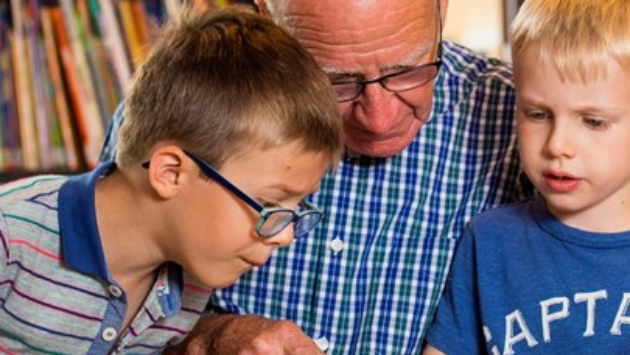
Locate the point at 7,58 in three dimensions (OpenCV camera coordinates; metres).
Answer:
(-0.70, -0.27, 3.21)

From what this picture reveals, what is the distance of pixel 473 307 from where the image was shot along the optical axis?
5.58 feet

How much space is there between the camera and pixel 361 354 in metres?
1.79

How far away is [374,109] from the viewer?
1742mm

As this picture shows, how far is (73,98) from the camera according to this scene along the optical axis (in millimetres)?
3192

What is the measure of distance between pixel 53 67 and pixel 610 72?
187 centimetres

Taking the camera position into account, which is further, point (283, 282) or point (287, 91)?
point (283, 282)

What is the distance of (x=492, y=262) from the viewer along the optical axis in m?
1.68

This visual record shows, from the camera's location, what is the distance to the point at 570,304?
160cm

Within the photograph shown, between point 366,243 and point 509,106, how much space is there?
0.87ft

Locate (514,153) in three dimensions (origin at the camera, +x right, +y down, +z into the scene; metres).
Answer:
(0.26, -0.03, 1.84)

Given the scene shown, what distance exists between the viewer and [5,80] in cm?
321

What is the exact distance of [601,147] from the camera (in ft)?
5.13

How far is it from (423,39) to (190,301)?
1.42 ft

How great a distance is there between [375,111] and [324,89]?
0.19m

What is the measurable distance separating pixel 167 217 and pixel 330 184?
1.12ft

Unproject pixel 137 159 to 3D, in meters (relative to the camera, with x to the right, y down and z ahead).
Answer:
(-0.20, -0.02, 1.59)

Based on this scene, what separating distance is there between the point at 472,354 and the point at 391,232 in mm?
209

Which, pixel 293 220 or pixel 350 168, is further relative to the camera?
pixel 350 168

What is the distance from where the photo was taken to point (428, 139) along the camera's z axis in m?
1.86
